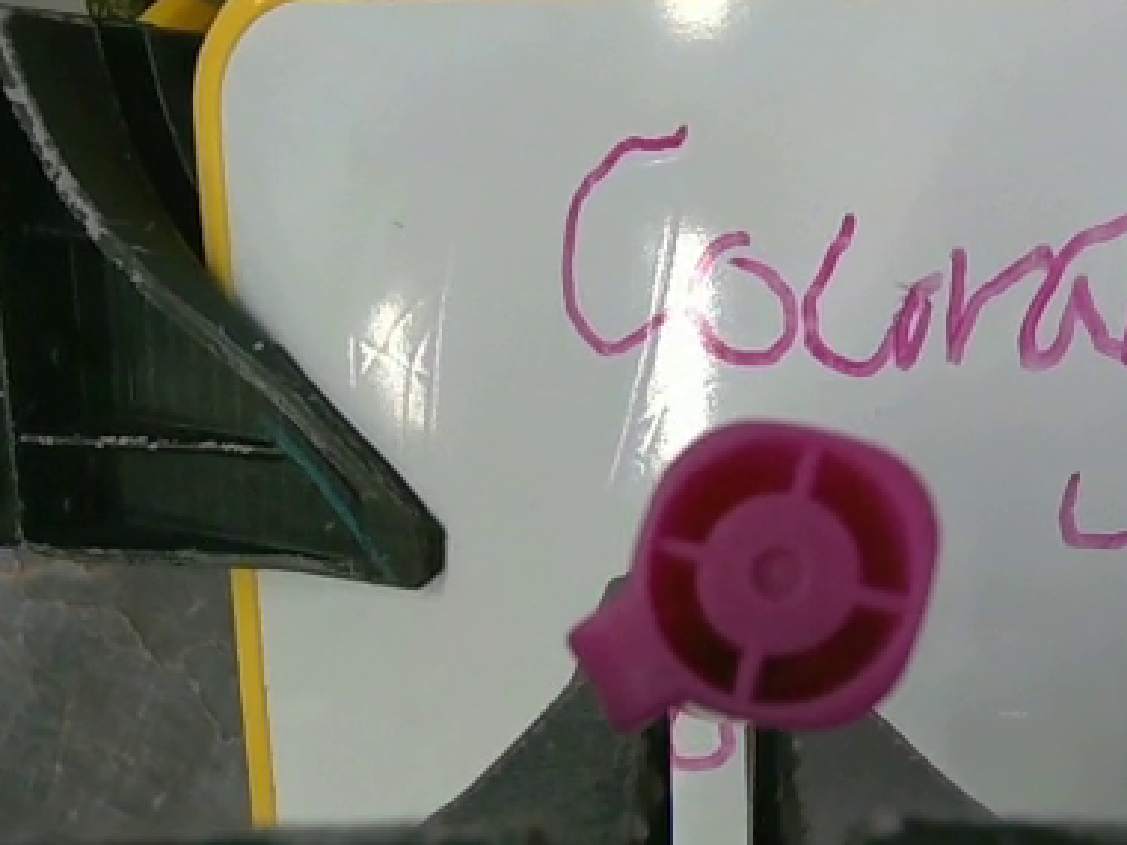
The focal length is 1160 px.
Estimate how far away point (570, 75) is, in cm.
19.1
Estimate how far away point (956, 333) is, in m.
0.178
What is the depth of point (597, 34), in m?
0.188
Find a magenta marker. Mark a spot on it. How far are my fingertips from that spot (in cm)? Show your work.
Where the fingertips would meet: at (715, 615), depth ≈ 14.9 cm
Magenta marker: at (769, 606), depth ≈ 6.8 cm
Forward = object depth - fingertip depth = 6.8 - 14.9 = -8.1 cm
Right of the fingertips ≈ 0.4 cm
Down from the fingertips ≈ -1.0 cm
Straight-line distance = sqrt(forward^2 + right^2 + down^2) = sqrt((-8.1)^2 + 0.4^2 + (-1.0)^2) = 8.2 cm
